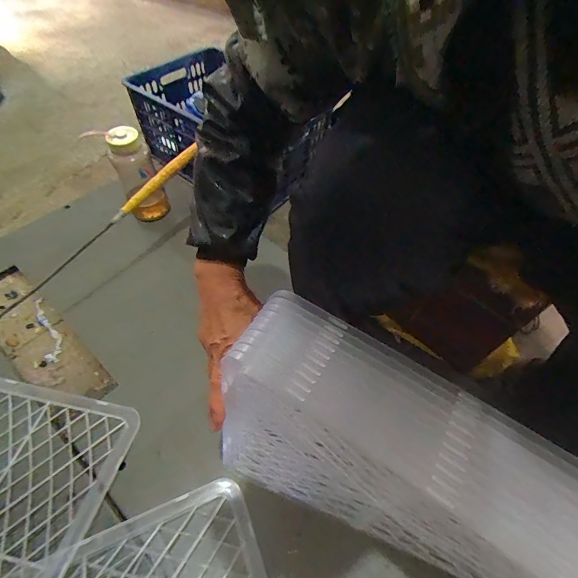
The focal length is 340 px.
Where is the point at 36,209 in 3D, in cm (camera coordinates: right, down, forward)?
(-62.4, -19.5, 83.3)

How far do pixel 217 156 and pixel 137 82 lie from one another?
2.148 ft

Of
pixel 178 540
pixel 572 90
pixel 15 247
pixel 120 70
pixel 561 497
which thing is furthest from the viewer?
pixel 120 70

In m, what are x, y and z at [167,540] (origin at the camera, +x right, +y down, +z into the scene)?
(-0.160, 0.332, 0.444)

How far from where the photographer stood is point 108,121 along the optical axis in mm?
1145

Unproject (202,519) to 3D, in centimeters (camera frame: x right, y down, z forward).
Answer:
(-11.9, 31.8, 46.5)

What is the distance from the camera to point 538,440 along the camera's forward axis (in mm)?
273

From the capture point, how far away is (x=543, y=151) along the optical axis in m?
0.155

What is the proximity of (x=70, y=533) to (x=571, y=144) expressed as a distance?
2.067 feet

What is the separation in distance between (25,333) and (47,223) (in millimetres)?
262

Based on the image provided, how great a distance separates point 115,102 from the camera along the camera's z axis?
3.622 feet

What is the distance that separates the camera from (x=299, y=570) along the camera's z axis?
1.467 ft

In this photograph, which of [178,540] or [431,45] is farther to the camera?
[178,540]

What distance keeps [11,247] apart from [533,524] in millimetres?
963

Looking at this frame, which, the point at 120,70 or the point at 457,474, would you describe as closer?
the point at 457,474

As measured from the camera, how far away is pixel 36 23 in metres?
1.246

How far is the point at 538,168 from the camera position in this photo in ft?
0.539

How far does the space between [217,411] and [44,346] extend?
476 mm

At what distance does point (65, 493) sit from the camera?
480 millimetres

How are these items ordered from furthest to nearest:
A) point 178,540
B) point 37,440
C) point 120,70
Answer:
1. point 120,70
2. point 37,440
3. point 178,540

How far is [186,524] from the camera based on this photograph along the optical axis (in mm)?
458

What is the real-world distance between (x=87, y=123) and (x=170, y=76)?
0.452 meters

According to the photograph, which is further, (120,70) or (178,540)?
(120,70)
